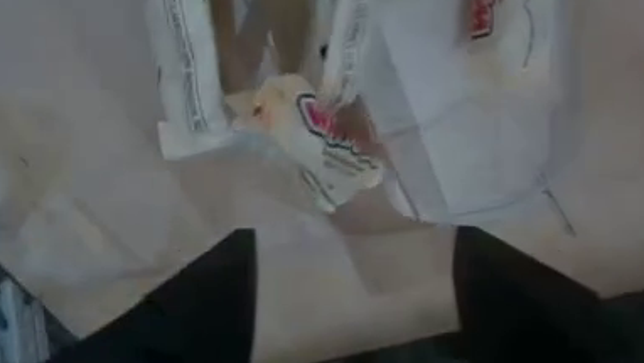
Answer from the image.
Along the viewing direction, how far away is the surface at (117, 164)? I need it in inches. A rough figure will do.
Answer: 8 in
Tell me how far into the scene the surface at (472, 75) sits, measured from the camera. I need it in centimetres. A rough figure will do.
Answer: 18 cm
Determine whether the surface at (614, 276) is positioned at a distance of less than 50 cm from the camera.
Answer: Yes
